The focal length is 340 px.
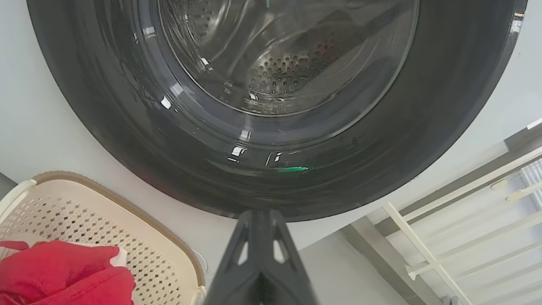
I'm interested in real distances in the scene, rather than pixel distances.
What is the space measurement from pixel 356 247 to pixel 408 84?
1.429 metres

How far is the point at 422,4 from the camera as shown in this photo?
36.5 centimetres

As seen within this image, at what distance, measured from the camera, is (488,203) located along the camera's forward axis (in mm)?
1706

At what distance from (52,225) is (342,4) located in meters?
0.511

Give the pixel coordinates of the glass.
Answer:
[294, 60]

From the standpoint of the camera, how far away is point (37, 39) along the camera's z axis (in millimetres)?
372

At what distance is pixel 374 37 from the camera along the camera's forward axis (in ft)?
1.324

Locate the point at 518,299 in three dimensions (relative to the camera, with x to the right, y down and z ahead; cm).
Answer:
(155.5, 91.7, 202.2)

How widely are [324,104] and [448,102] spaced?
0.144 meters

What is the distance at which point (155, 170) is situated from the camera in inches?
17.60

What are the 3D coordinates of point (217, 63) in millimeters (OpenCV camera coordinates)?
(-69, -116, 459)

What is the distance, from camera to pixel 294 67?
449mm

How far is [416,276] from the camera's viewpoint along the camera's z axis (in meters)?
1.937

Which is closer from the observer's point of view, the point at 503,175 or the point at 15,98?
the point at 15,98

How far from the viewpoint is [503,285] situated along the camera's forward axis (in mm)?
1972

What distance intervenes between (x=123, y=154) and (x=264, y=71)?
0.214 metres
